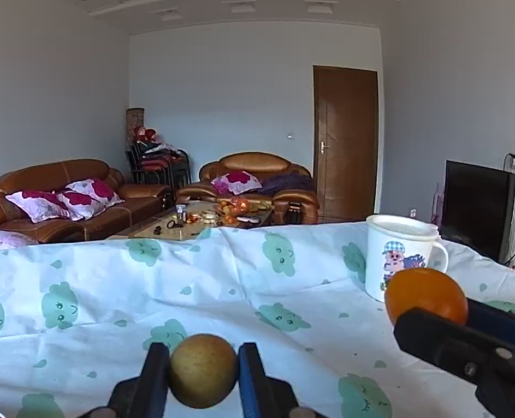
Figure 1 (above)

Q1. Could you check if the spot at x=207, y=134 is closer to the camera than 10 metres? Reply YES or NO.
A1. YES

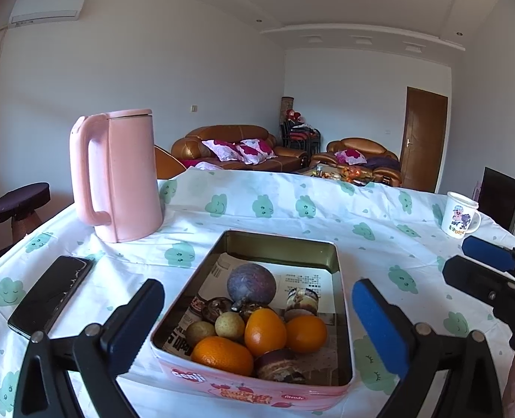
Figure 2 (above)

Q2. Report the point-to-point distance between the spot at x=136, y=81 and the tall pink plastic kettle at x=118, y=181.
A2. 2.42 metres

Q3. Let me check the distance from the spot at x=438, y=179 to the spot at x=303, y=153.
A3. 2.78 metres

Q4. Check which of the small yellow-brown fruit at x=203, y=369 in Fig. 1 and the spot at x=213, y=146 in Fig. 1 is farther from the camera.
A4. the spot at x=213, y=146 in Fig. 1

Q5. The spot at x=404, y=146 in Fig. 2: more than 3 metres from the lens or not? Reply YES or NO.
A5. YES

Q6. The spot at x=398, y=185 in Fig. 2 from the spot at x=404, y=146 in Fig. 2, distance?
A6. 1.21 metres

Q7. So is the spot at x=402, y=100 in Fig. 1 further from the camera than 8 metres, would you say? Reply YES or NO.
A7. NO

